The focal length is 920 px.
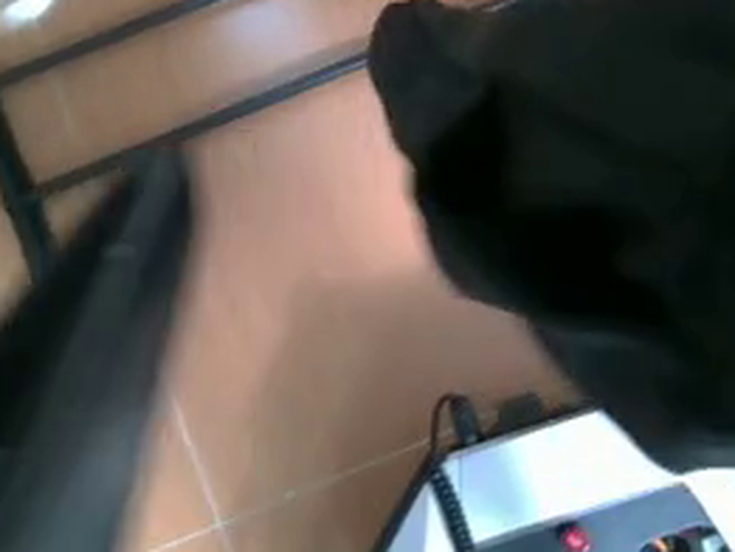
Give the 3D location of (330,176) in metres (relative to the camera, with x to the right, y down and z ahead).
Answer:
(-0.047, -0.136, 1.240)

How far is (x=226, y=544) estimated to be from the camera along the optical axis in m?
1.211

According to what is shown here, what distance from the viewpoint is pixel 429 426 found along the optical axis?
3.980ft

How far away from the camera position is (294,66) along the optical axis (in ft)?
4.109

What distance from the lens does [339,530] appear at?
1210mm

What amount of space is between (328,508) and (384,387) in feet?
0.558

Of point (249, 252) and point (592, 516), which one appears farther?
point (249, 252)

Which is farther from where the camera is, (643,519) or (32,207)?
(32,207)

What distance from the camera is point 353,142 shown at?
124.1cm

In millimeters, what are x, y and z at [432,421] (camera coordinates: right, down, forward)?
(83, 180, 1165)

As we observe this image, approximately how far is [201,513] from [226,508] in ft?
0.108

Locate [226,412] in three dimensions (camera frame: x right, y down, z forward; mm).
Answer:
(-180, 176, 1224)

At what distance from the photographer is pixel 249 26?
1258mm

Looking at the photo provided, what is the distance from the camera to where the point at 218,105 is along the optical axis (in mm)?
1254

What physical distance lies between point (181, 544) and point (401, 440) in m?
0.308

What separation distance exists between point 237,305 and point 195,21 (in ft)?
1.303

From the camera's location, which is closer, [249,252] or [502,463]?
[502,463]

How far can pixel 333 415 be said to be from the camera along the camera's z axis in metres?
1.220

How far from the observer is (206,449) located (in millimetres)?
1221

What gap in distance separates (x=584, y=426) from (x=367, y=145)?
1.623ft

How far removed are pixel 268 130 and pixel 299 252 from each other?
17.1 centimetres
